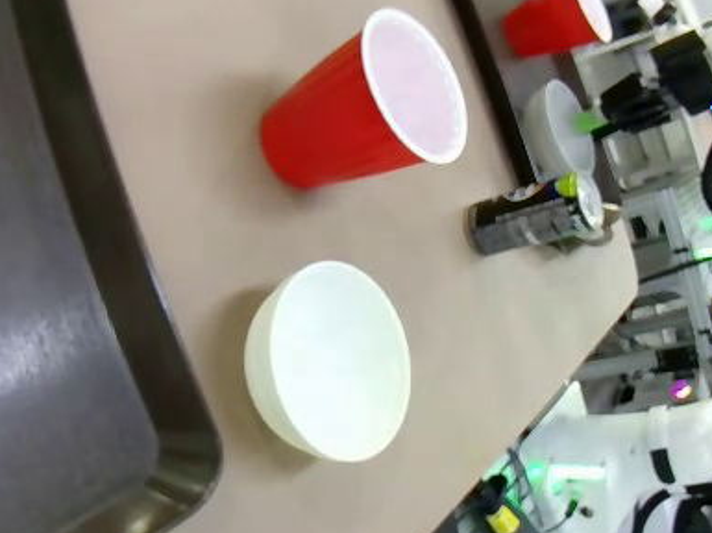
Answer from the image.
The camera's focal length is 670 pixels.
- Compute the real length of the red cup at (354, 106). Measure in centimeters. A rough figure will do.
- 13 cm or so.
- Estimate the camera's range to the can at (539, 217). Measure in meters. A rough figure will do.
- Roughly 0.55 m.
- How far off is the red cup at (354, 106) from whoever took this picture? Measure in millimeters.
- Roughly 351 mm.
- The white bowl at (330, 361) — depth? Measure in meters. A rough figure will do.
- Roughly 0.37 m.
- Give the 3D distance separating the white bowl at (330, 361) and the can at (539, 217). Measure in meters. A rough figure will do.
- 0.26 m
